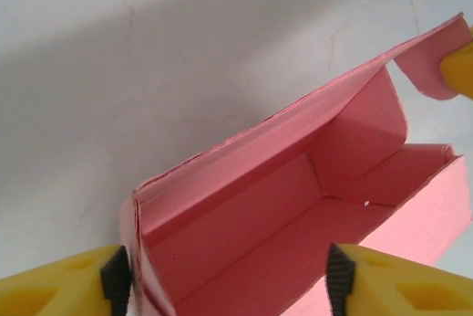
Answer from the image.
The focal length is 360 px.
the box seen at (295, 212) lateral position vs fingertips ... right 48 millimeters
the box seen at (295, 212) offset from the jaw tips along pointing direction ... 130 millimeters
